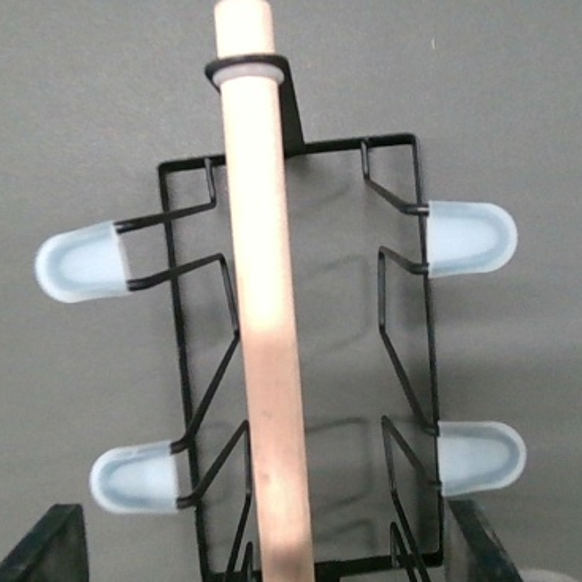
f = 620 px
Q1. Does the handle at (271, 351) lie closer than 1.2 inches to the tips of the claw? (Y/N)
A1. N.

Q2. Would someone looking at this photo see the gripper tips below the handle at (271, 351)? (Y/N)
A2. Y.

